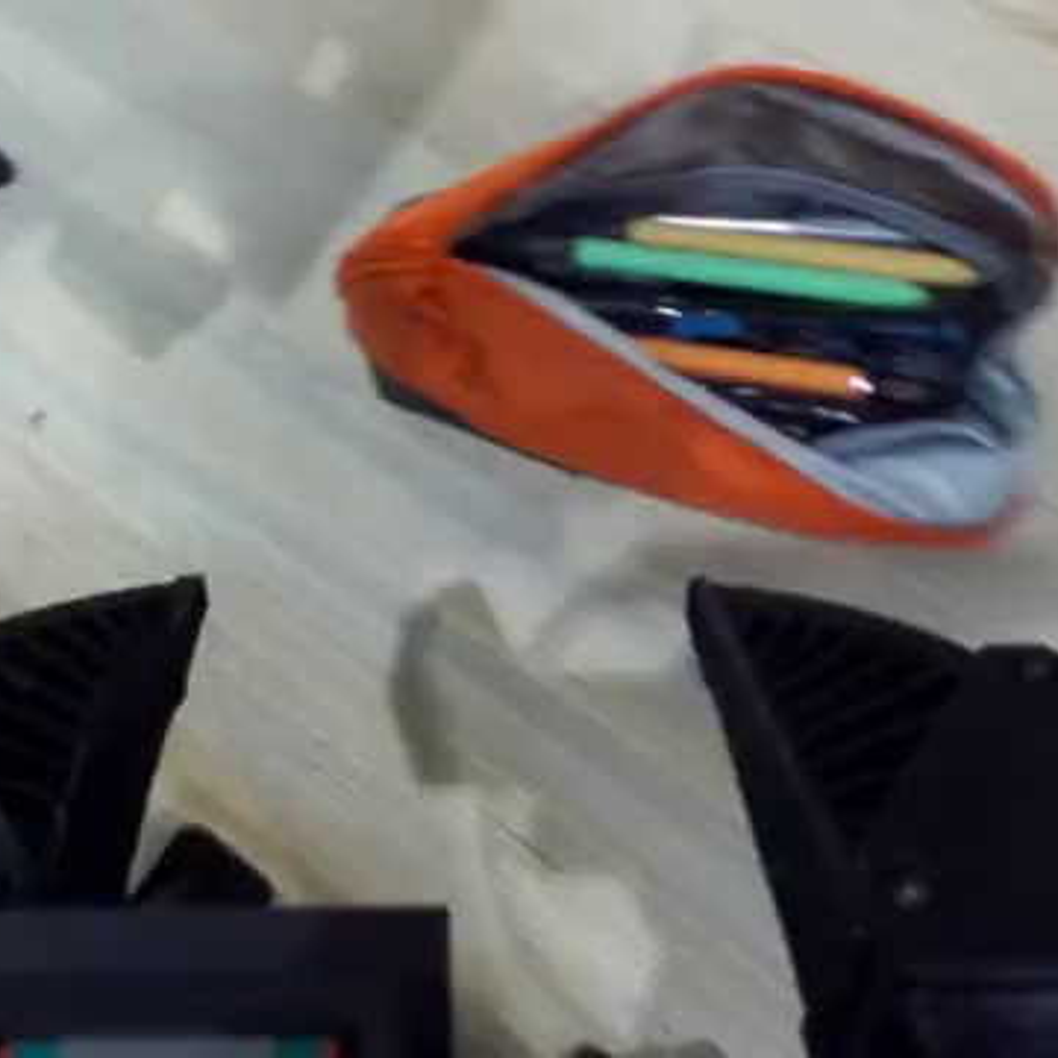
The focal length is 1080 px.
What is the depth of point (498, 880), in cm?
40.4
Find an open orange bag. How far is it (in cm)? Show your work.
Pixel: (718, 295)
Edge pixels: (372, 229), (1015, 336)
Size in pixels = sqrt((1015 - 372)^2 + (336 - 229)^2) = 652 px
Actual size: about 20.4 cm
Distance = focal length * actual size / size in pixels = 1080 * 20.4 / 652 = 33.8 cm
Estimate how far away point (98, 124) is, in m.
0.436
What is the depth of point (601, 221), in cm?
35.4
